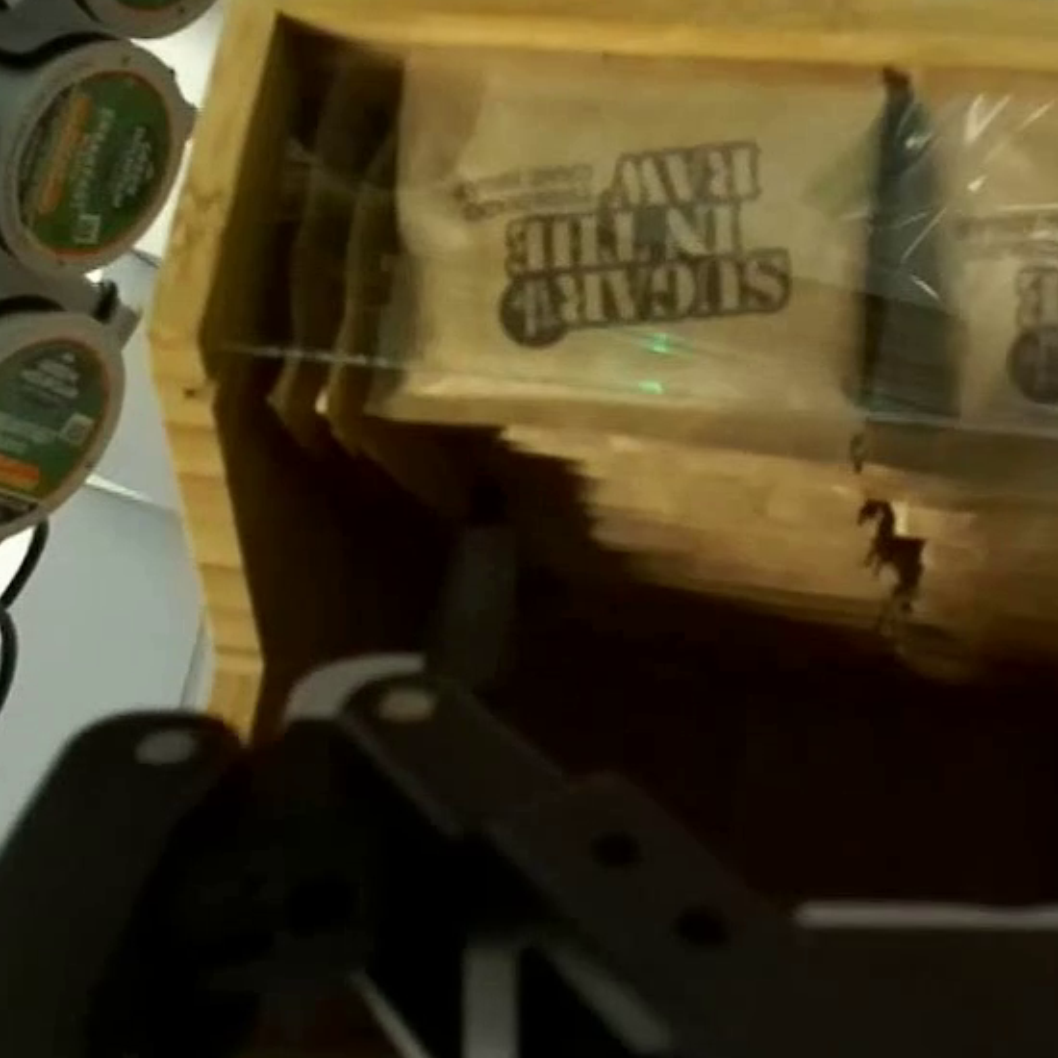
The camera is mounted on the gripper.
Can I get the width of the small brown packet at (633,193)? 59mm.
